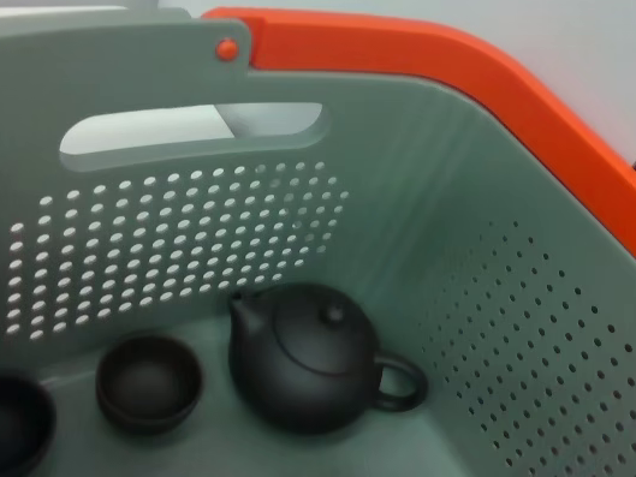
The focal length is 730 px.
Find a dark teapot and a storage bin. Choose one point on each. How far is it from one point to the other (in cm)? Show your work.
Dark teapot: pixel (307, 359), depth ≈ 34.9 cm
Storage bin: pixel (571, 320), depth ≈ 32.0 cm
Offset across the image ≈ 12.1 cm
Depth offset = 34.9 − 32.0 = 2.9 cm
Total distance = √(offset across the image² + depth offset²) = √(12.1² + 2.9²) = 12.4 cm
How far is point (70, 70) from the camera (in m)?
0.242
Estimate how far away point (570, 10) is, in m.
0.323
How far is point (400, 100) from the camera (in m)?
0.335
